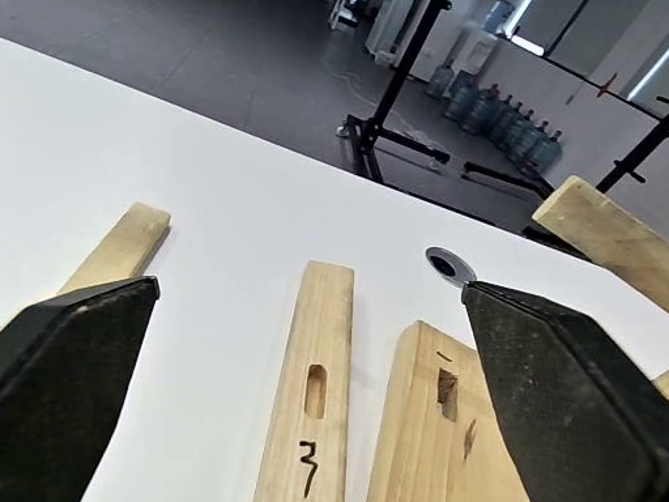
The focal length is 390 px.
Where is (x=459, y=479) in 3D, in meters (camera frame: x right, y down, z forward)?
(0.061, 0.112, 0.196)

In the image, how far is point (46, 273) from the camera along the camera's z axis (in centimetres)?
20.8

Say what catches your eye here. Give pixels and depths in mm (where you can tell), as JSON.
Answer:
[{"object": "small metal ring", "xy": [448, 263]}, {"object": "short crossbar", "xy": [118, 249], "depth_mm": 227}]

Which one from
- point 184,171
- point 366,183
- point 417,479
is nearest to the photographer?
point 417,479

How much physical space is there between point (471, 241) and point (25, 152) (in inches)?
16.81

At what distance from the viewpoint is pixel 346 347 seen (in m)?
0.231

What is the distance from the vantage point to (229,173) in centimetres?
35.7

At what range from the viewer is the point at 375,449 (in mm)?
212

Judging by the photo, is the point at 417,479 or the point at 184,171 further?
the point at 184,171

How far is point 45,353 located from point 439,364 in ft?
0.743

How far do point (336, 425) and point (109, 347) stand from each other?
0.139 m

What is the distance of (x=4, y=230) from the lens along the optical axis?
0.216 m

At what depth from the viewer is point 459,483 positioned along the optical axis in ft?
0.639

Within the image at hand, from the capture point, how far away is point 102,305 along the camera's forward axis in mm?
72

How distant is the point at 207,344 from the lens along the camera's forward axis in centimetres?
21.7

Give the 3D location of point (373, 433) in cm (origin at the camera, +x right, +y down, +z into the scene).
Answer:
(2.1, 10.1, 21.9)

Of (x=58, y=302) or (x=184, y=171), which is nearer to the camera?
(x=58, y=302)

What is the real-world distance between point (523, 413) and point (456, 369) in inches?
7.45
